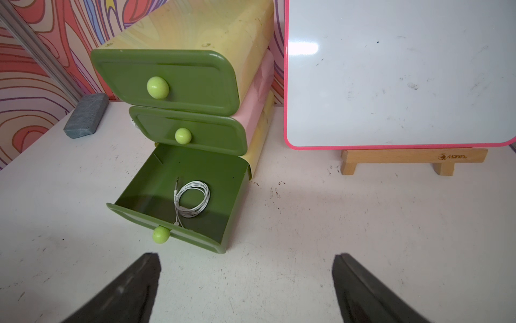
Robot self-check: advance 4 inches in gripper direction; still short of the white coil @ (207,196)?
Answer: yes
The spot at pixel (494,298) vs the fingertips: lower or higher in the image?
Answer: lower
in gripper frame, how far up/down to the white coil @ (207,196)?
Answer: down by 4.5 inches
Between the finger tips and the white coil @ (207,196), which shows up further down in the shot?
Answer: the finger tips
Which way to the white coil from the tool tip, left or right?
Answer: left
